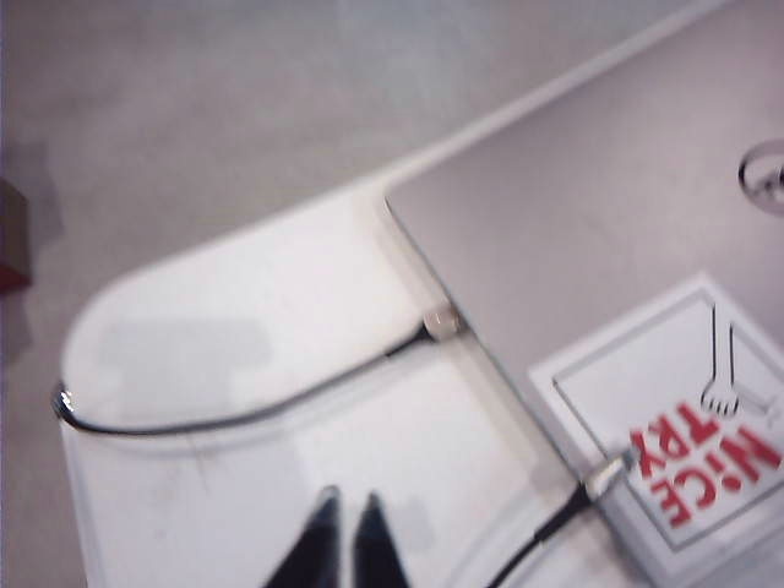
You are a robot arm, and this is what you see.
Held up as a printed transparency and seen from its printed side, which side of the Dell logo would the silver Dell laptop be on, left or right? left
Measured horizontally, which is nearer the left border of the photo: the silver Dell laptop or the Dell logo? the silver Dell laptop
